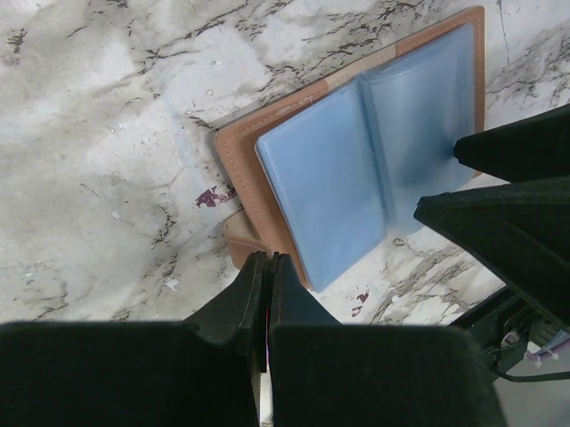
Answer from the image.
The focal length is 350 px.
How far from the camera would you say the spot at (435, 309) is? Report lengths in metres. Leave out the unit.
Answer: 0.293
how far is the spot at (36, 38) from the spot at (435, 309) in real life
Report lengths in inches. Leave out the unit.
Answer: 12.0
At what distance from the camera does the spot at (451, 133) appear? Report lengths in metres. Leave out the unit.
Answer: 0.198
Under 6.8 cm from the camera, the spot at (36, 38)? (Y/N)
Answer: N
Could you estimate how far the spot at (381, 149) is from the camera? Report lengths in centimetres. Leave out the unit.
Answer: 18.1
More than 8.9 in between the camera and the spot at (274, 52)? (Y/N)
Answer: N
